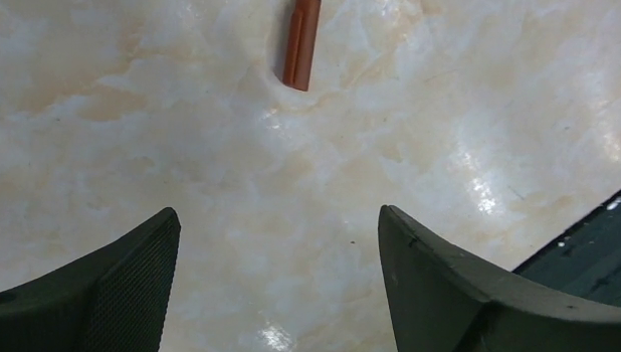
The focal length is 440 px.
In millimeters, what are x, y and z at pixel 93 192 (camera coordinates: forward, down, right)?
(193, 8, -100)

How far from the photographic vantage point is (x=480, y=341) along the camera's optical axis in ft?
0.247

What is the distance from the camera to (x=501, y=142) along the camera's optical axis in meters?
0.264

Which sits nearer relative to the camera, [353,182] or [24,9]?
[24,9]

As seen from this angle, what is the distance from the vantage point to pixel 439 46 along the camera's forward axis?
223 millimetres

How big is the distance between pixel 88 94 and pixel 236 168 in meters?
0.075

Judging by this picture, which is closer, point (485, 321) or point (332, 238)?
point (485, 321)

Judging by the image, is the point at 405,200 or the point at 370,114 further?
the point at 405,200

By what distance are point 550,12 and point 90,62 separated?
0.233 metres

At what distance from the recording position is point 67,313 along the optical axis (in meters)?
0.069

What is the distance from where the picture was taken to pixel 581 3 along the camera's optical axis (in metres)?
0.242

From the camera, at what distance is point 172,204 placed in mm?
209

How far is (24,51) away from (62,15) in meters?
0.021

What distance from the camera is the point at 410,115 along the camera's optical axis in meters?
0.234

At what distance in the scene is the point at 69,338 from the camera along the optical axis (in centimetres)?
6.9

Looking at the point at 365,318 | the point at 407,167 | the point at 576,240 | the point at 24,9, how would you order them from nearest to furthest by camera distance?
the point at 24,9 < the point at 407,167 < the point at 365,318 < the point at 576,240

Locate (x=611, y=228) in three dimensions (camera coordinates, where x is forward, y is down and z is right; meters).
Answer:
(0.330, 0.038, 0.218)

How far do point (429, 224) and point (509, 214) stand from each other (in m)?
0.061

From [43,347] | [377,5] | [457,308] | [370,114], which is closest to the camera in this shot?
[43,347]

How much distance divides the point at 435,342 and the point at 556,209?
250mm

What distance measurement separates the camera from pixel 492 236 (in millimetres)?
295

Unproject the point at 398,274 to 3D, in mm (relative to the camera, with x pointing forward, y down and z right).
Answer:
(124, 27, 24)

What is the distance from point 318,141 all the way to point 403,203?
7.0cm
